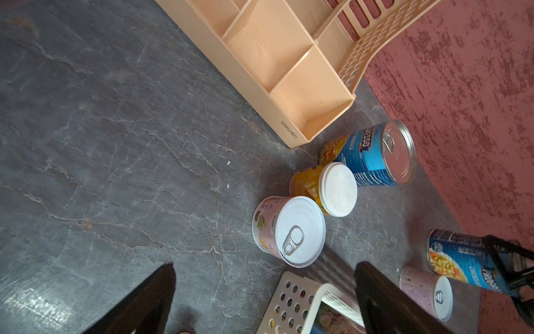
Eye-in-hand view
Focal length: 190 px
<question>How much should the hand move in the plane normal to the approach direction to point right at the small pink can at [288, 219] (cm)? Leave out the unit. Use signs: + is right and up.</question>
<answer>2.7, -6.1</answer>
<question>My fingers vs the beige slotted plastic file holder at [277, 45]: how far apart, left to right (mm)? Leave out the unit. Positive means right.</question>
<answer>16</answer>
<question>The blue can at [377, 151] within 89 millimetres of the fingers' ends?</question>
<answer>no</answer>
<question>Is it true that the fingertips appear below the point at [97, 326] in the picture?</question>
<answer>no</answer>
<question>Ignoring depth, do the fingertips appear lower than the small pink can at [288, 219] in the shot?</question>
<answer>yes</answer>
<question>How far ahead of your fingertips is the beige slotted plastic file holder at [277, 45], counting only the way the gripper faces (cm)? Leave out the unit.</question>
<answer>22.3</answer>
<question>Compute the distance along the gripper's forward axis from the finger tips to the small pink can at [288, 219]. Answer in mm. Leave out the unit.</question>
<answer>103</answer>
